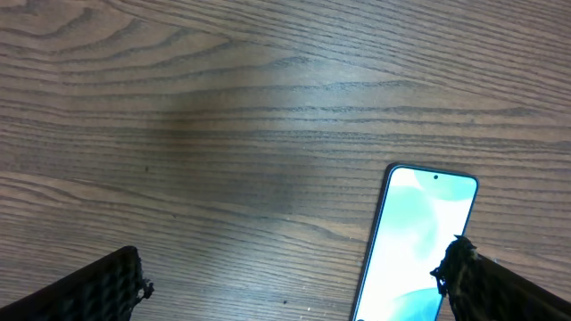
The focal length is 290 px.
Based on this wrist cam shot, is the phone near (426, 197) left of where the TCP is now?
A. No B. Yes
Answer:
A
How far is it, along the gripper's heading, from the fingertips to the phone near (426, 197)?
A. 84.9 cm B. 44.5 cm C. 12.2 cm D. 23.3 cm
Answer:
C
